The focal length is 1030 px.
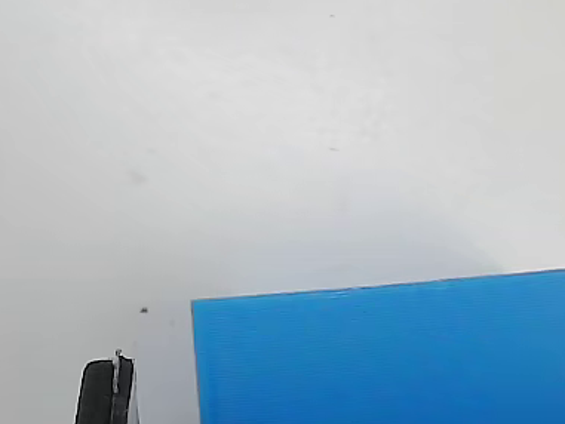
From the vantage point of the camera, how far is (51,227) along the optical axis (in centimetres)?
20.9

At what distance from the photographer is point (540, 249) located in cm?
20.6

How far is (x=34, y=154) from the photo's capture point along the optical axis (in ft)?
0.692

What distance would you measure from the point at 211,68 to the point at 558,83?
7.4 centimetres

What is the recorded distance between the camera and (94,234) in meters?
0.209

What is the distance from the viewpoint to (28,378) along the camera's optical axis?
8.14 inches

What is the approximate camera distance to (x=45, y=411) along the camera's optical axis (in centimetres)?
20.6

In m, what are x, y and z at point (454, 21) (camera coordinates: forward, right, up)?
(0.211, 0.037, 0.040)

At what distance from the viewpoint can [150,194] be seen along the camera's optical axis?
0.687 feet

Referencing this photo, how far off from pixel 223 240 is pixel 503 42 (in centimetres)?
7.2

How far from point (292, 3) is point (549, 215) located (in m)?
0.070

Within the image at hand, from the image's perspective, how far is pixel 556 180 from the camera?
0.207 m

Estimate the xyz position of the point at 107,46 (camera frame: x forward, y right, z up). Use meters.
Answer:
(0.213, -0.037, 0.035)

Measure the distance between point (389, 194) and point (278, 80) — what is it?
0.107 ft

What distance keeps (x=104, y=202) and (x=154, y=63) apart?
0.031m

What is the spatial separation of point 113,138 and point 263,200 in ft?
0.111

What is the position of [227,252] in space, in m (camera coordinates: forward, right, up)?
(0.208, -0.011, -0.008)

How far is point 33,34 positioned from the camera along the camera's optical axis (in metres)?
0.213
